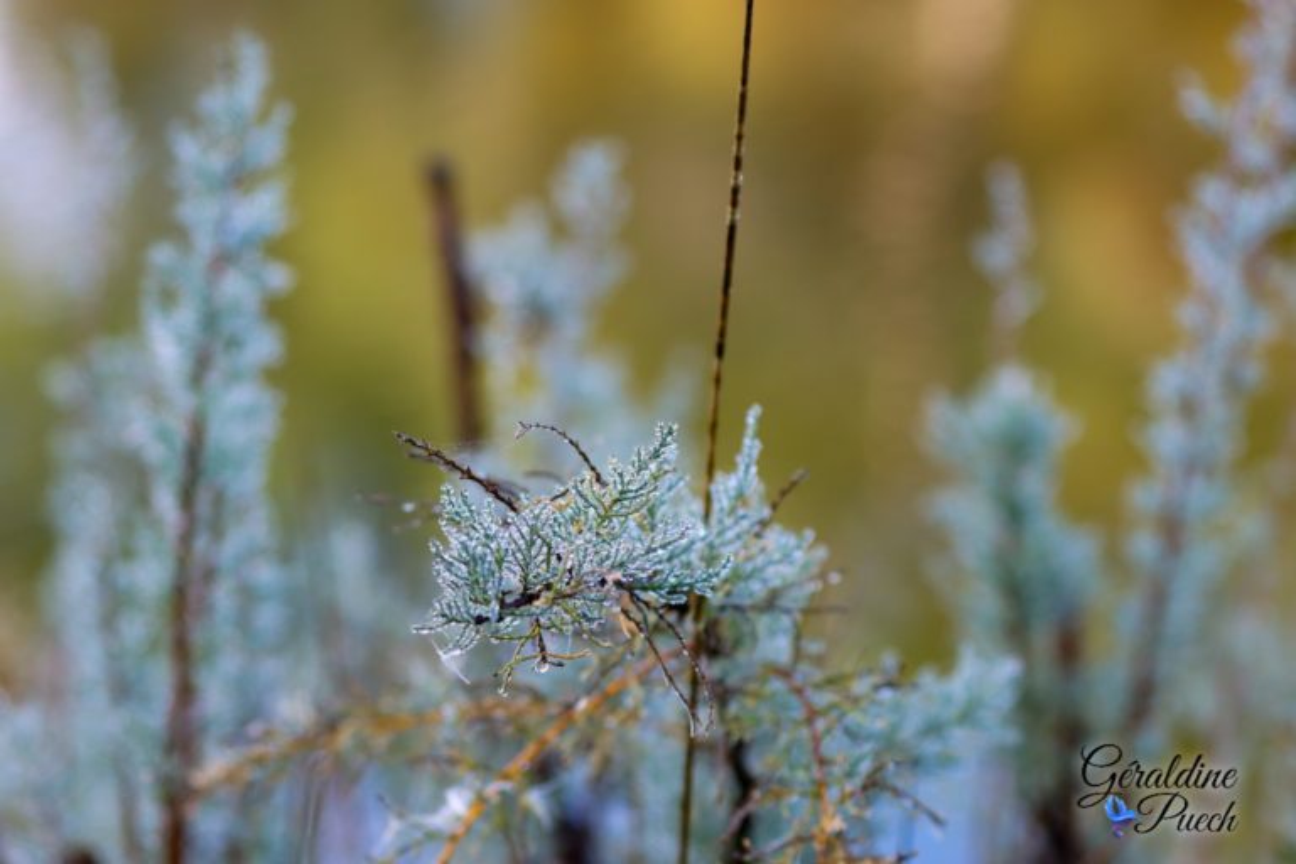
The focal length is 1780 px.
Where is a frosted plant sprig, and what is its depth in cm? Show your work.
Position in the image: (1018, 534)
Edges: (993, 174), (1053, 858)
Apparent size = √((1053 - 993)² + (858 - 174)²) = 687 px
Physical size ≈ 21.4 cm
Depth = focal length × physical size / apparent size = 1780 × 21.4 / 687 = 55.4 cm
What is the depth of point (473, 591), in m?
0.317
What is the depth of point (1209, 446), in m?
0.531
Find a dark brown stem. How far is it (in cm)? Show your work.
Position in the image: (458, 299)
Edges: (437, 157), (475, 441)
Apparent size = √((475 - 437)² + (441 - 157)²) = 287 px
Physical size ≈ 8.0 cm
Depth = focal length × physical size / apparent size = 1780 × 8.0 / 287 = 49.6 cm
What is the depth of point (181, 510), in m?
0.445
